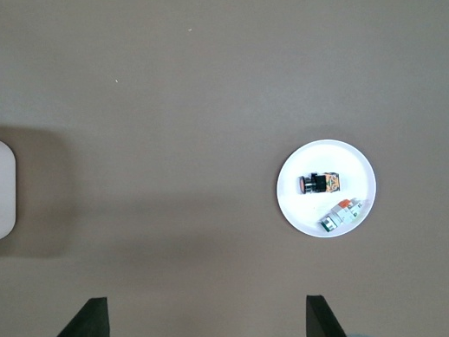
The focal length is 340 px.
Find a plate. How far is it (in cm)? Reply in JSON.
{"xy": [320, 157], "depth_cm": 63.3}
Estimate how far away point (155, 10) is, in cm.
61.5
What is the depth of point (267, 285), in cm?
66.7
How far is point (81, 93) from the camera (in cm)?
63.4
